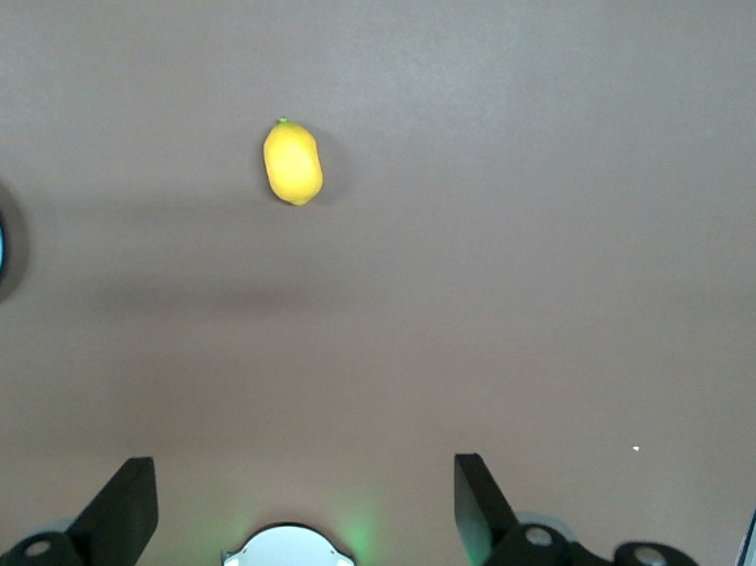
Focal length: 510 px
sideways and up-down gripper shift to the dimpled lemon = 4 centimeters to the left and 14 centimeters up.
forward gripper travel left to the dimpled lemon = 38 centimeters.
